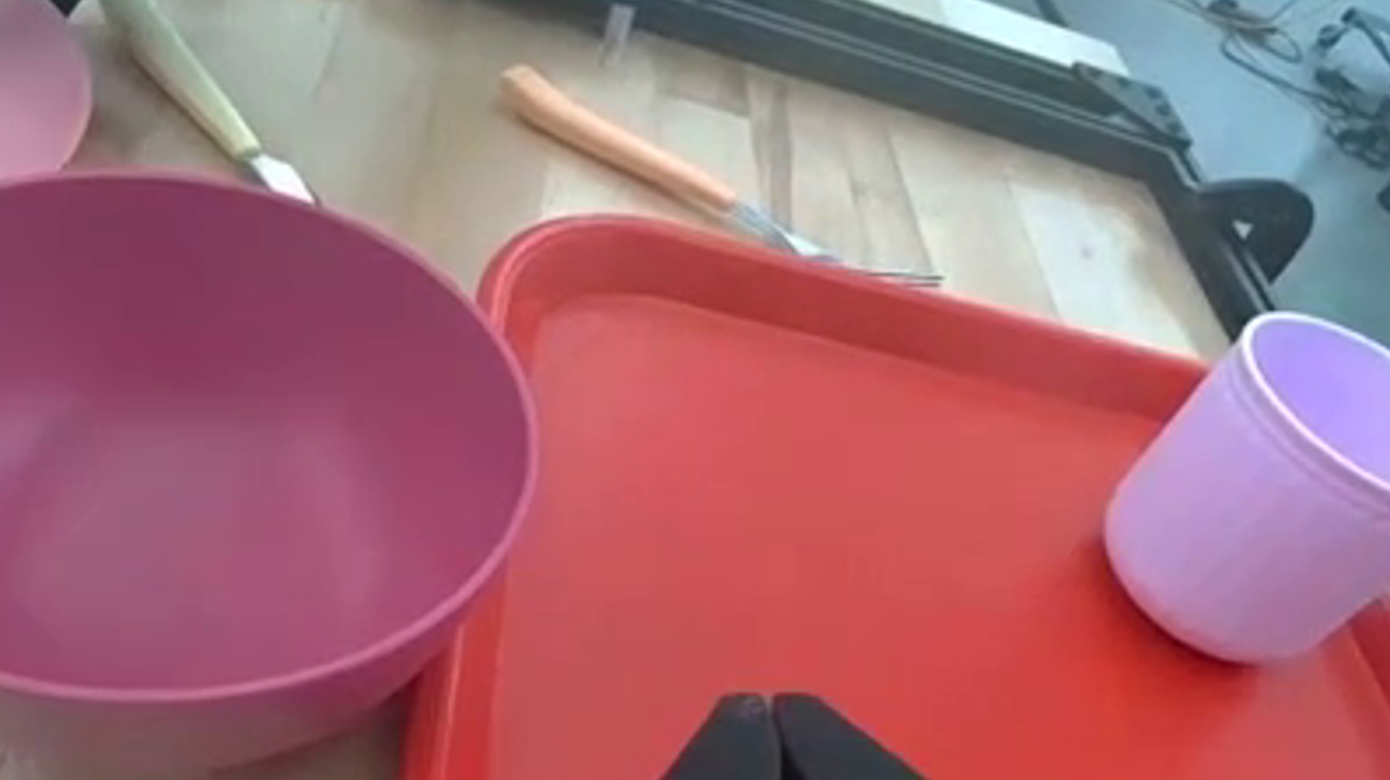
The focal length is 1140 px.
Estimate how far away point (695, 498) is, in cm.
36.5
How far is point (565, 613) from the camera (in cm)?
31.9
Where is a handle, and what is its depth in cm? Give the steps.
Pixel: (533, 99)
Endpoints: (503, 80), (726, 212)
Apparent size = √((726 − 503)² + (212 − 80)²) = 259 px
Real size ≈ 10.9 cm
Depth = focal length × real size / apparent size = 1140 × 10.9 / 259 = 48.0 cm
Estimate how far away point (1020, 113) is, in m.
0.61
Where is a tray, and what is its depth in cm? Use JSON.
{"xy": [845, 445], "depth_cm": 40.6}
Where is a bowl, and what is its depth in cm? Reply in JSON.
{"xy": [131, 445], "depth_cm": 28.6}
